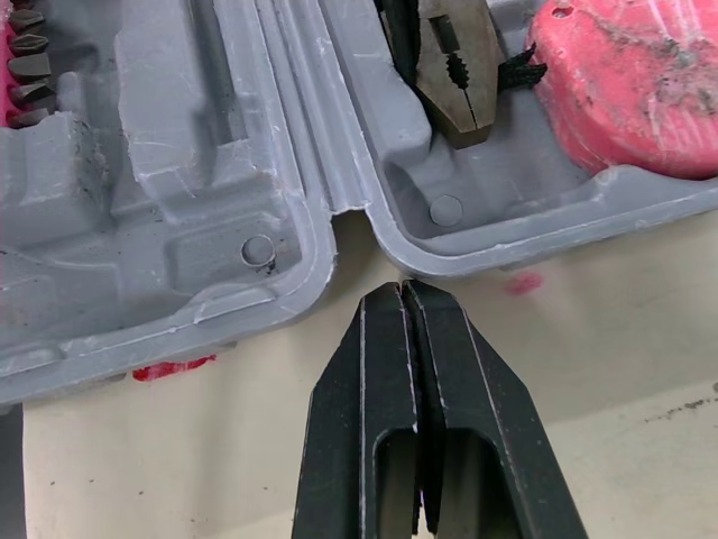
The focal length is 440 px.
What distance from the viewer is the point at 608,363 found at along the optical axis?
4.04 inches

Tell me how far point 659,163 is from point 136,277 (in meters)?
0.12

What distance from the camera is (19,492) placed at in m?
0.10

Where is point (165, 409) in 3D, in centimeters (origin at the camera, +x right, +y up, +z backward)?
(-4.7, -3.4, -10.5)

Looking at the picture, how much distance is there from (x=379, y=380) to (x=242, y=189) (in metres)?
0.06

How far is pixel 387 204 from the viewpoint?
0.09m

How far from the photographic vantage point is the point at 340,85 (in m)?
0.10

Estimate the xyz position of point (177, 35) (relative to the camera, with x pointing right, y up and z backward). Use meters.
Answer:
(-0.045, 0.057, -0.106)

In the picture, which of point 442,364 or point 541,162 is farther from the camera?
point 541,162

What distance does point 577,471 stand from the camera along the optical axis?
0.10 meters

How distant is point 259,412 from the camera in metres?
0.10

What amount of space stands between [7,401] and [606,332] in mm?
126

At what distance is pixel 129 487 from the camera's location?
0.333ft

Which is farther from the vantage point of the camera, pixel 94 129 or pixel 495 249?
pixel 94 129

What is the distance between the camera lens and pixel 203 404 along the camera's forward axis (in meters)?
0.10

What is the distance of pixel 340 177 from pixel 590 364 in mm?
72

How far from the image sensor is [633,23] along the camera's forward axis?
91 millimetres

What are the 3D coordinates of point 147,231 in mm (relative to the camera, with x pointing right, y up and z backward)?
(-51, 9, -104)

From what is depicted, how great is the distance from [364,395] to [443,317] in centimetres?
2.5

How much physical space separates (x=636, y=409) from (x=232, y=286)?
0.10m

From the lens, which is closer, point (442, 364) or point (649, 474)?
point (442, 364)
